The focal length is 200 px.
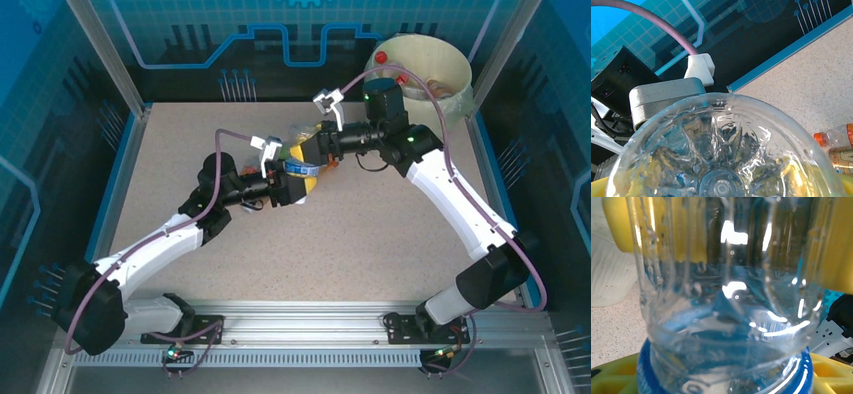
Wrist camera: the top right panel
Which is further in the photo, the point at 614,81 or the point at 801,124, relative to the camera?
the point at 801,124

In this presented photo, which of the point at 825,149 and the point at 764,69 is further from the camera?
the point at 764,69

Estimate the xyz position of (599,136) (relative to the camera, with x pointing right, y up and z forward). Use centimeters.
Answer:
(-26.0, -8.0, 41.1)

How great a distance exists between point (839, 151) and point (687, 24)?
54.7 centimetres

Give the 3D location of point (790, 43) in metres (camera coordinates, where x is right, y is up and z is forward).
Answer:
(0.261, 0.209, 0.741)

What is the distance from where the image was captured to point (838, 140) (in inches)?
15.01

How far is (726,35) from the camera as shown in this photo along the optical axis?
0.678 m

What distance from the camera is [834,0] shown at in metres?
0.674

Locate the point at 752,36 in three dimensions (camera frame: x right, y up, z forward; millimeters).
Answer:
(111, 221, 699)

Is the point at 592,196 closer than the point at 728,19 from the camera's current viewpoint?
Yes

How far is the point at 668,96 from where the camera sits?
0.110 m

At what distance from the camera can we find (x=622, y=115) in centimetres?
19.2

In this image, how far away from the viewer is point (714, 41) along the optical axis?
0.683 m

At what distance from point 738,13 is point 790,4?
0.594 ft

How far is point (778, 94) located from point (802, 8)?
32.4cm

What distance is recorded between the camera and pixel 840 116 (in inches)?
17.80

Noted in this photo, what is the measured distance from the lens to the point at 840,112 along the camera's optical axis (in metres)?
0.458

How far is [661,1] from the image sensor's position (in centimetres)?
57.9

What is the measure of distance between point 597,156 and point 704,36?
0.830 metres

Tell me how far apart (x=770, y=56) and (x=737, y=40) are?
15.3 centimetres

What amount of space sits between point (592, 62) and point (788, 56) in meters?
0.673

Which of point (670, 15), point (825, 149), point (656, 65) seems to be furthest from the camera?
point (656, 65)

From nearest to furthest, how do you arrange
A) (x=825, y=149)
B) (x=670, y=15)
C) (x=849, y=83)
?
(x=825, y=149), (x=849, y=83), (x=670, y=15)
